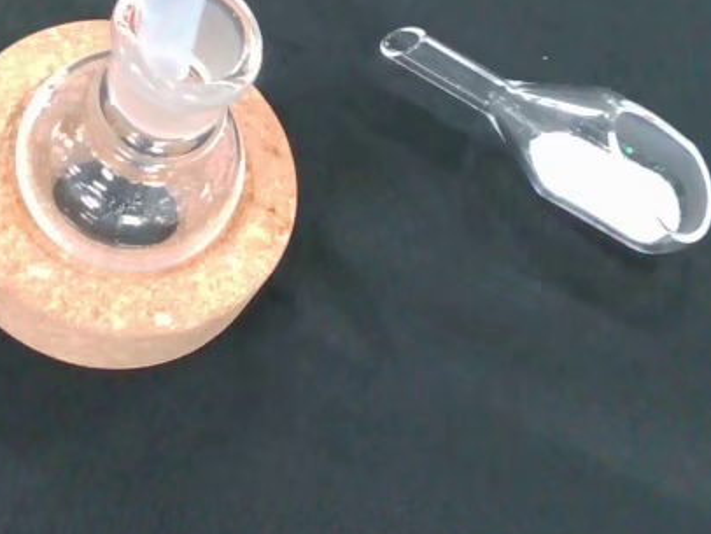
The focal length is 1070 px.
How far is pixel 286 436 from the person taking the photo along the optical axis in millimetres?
260

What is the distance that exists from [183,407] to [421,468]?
0.062 meters

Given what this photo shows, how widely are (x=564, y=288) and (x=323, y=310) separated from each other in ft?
0.242

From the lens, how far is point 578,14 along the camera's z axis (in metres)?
0.343

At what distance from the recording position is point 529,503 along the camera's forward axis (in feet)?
0.910

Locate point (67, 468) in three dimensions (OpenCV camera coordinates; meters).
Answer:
(-0.065, 0.045, 0.240)

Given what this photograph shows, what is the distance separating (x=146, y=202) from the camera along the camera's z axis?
0.225m

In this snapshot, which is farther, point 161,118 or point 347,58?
point 347,58

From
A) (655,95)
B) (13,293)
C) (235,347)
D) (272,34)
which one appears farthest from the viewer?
(655,95)

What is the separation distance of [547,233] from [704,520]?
0.088m

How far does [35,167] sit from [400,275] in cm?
10.3

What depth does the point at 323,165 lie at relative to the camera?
0.953 ft

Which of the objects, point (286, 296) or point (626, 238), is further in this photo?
point (626, 238)

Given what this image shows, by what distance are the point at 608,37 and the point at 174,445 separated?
19.3 cm

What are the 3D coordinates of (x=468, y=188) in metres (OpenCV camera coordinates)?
(0.032, -0.023, 0.305)

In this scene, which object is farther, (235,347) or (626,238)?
(626,238)

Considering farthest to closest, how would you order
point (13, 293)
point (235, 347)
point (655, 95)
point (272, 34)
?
point (655, 95)
point (272, 34)
point (235, 347)
point (13, 293)

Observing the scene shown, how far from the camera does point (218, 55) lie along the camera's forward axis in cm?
19.1

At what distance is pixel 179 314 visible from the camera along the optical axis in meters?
0.231

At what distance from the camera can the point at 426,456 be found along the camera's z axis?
0.272 meters

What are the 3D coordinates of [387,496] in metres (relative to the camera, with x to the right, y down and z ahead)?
(0.008, 0.056, 0.264)

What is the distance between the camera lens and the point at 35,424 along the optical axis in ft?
0.789

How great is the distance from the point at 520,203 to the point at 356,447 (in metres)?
0.090
